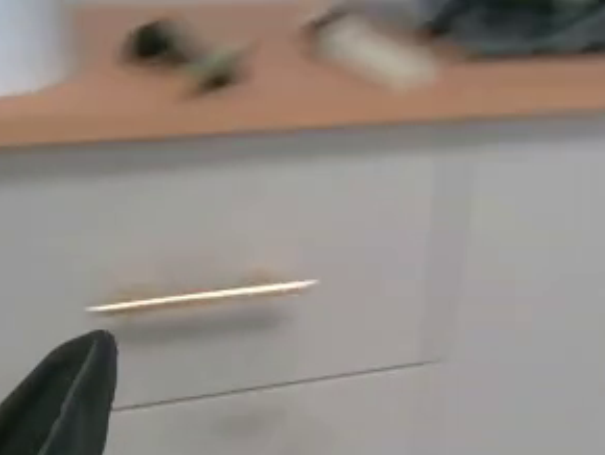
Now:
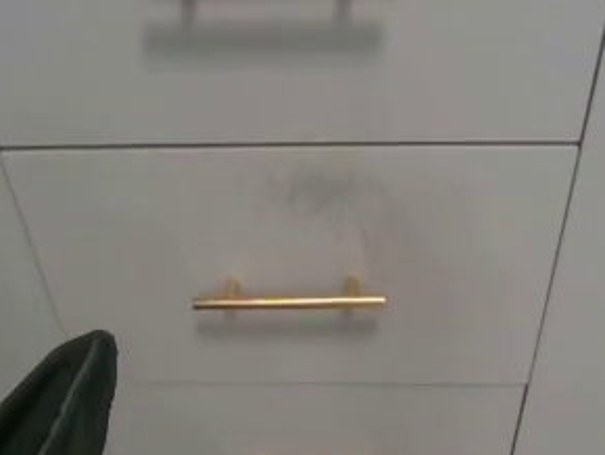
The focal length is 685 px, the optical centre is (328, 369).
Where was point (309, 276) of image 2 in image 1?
out of view
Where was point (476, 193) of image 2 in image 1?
[372, 414]
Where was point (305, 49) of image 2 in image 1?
[241, 343]
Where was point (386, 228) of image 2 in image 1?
[306, 450]
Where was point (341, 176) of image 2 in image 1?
[270, 421]
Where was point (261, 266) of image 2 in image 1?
out of view
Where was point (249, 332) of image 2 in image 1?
out of view
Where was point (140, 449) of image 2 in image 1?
out of view
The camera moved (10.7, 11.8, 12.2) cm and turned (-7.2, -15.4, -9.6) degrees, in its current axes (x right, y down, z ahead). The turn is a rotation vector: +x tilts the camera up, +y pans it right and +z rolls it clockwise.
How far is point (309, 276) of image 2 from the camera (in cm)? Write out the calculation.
Same point in image 1: out of view, so can't triangulate
Depth ≈ 57.8 cm
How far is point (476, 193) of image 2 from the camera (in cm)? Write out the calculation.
Same point in image 1: (372, 414)
Lens distortion: small
Corrected for the turn = (372, 414) rotated by (7.2, 15.4, 9.6) degrees = (563, 351)
Disparity in y = 351 − 193 = 158 px
Pixels from centre = 351 − 369 = -18 px
Depth = (focal length × move down − pixels from centre × move ahead) / disparity = (685 × 11.8 − (-18) × 12.2) / 158 = (8083 − (-219.6)) / 158 = 8302.6 / 158 = 52.5 cm
